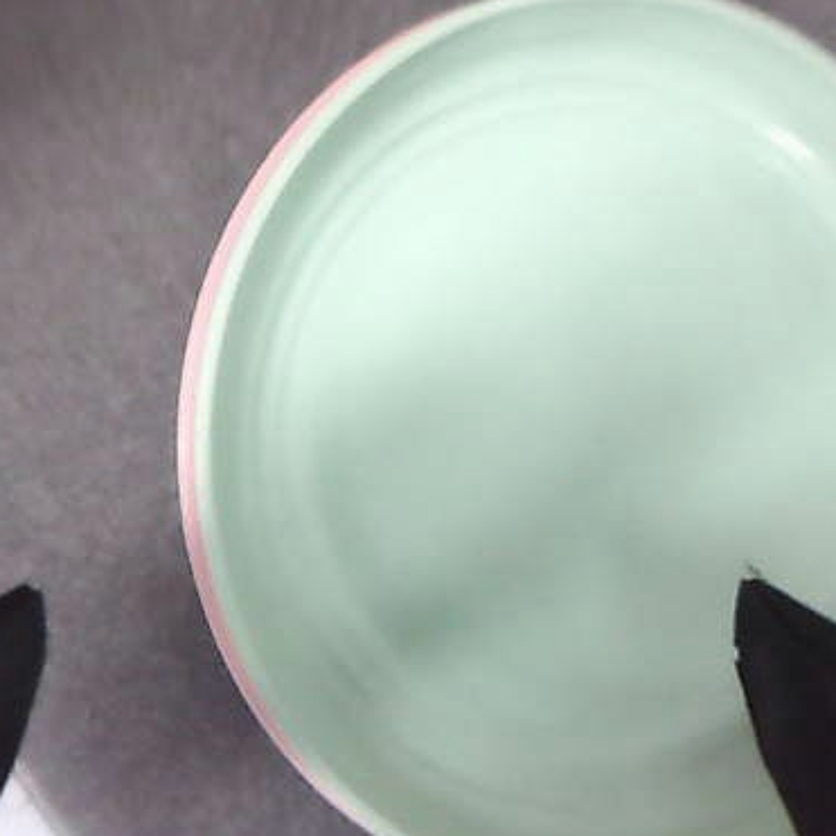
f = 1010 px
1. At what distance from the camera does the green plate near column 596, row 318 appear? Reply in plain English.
I'd say 25.0 cm.
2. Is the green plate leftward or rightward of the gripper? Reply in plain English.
For the green plate, it's right.
